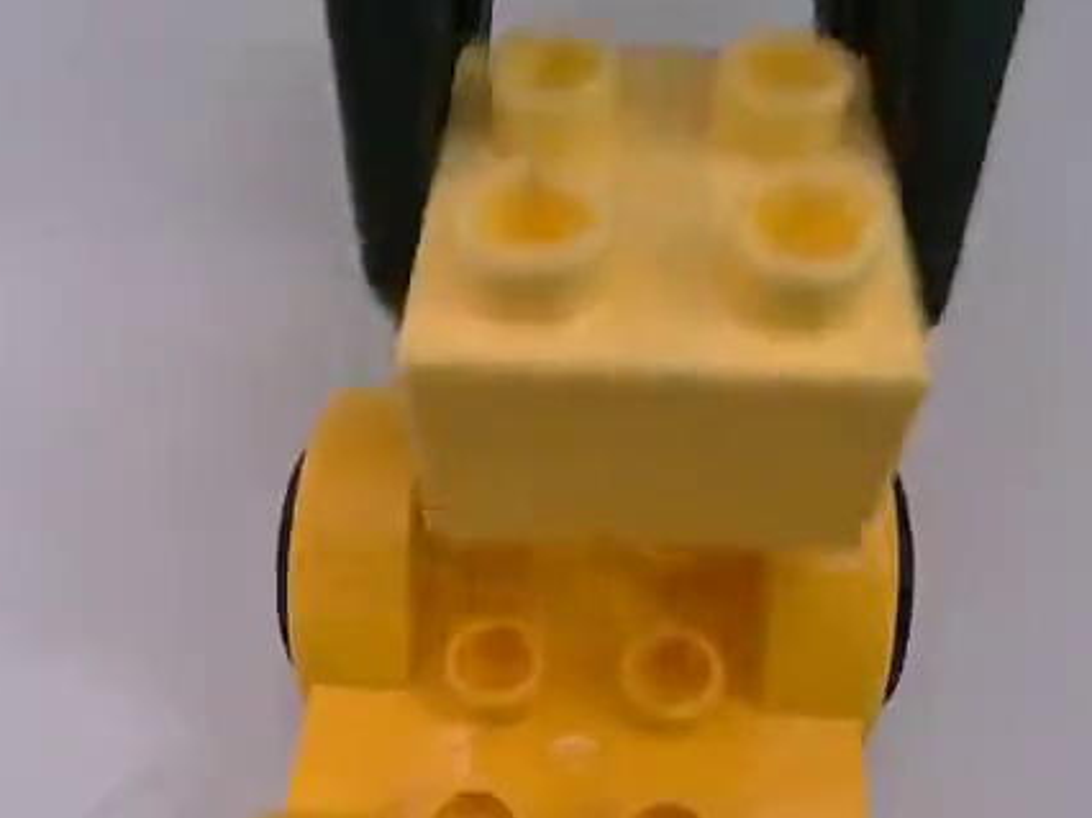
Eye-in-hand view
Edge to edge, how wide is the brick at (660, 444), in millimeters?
32 millimeters or so.
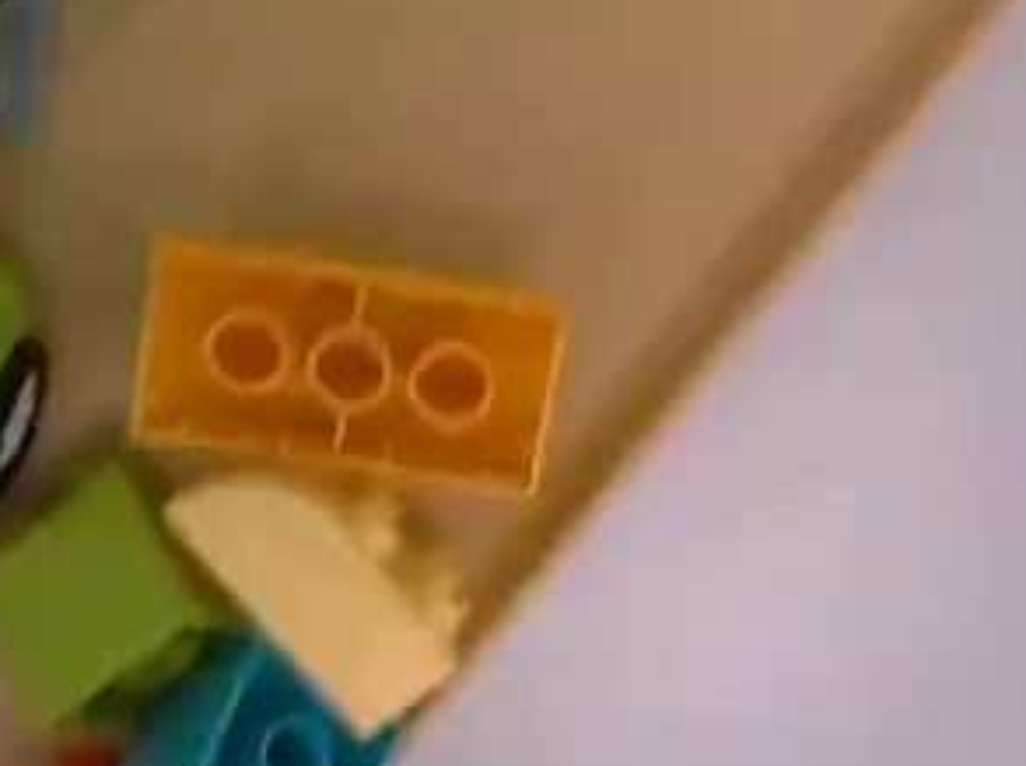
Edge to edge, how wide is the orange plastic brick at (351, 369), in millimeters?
32 millimeters or so.
